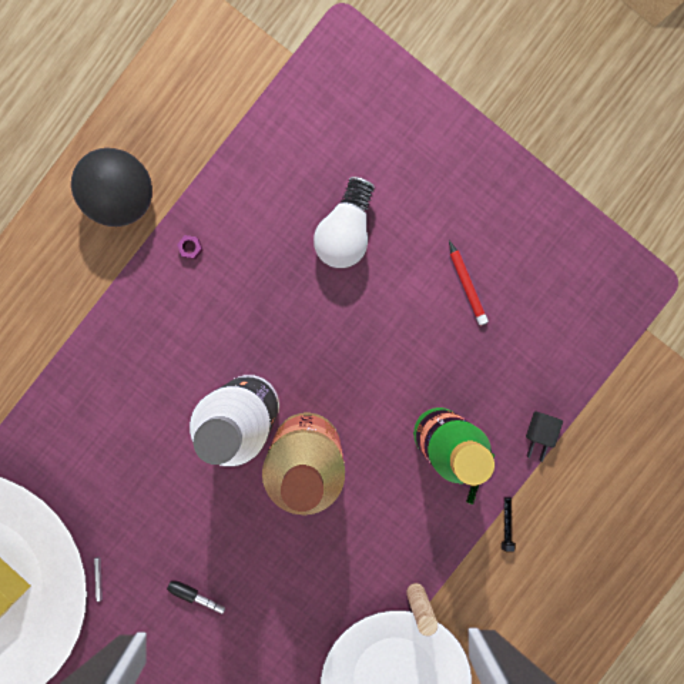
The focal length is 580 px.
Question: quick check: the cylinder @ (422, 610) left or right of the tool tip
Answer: Right.

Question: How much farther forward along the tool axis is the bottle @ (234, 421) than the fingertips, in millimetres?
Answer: About 278 mm.

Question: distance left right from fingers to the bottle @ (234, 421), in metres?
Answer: Left 0.056 m.

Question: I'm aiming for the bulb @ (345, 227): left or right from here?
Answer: Right.

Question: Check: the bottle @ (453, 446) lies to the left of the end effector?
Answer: No.

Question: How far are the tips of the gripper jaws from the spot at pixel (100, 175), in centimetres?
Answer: About 44.6 cm.

